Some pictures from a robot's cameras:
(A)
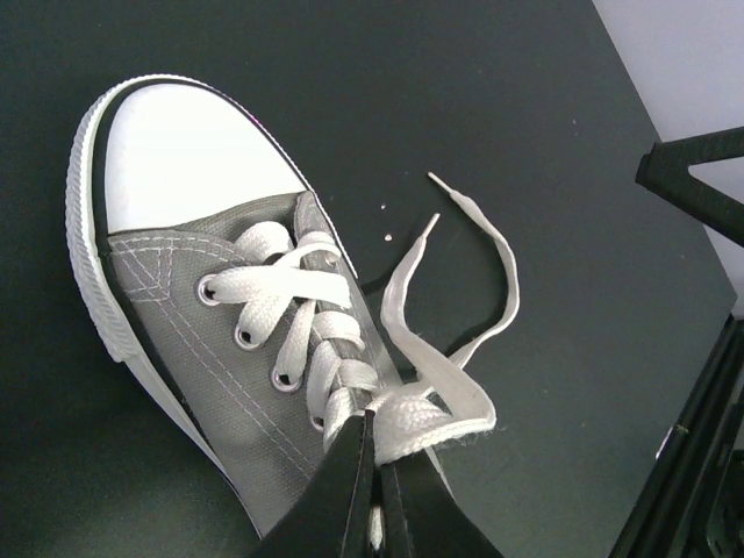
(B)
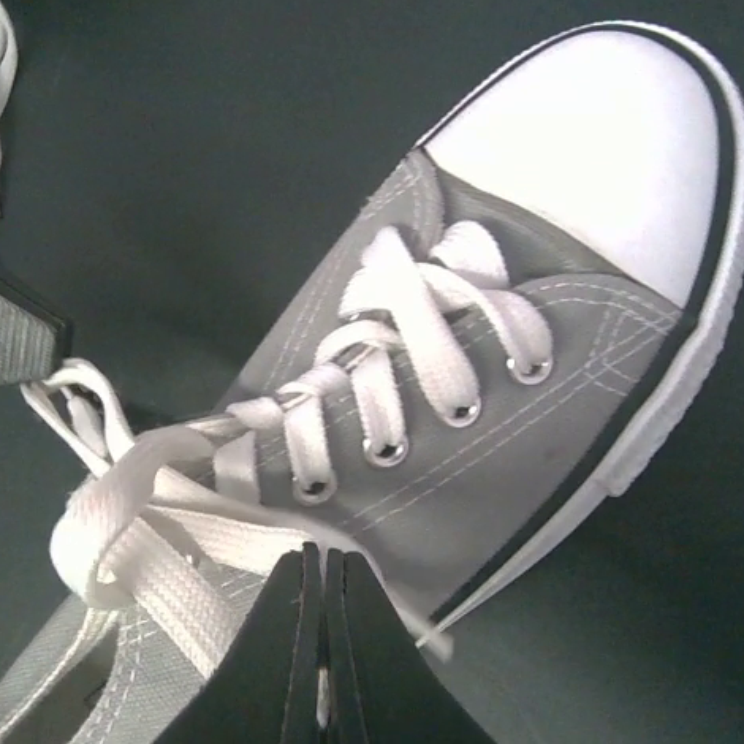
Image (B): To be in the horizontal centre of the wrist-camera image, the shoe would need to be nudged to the left.
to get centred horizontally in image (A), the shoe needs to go right.
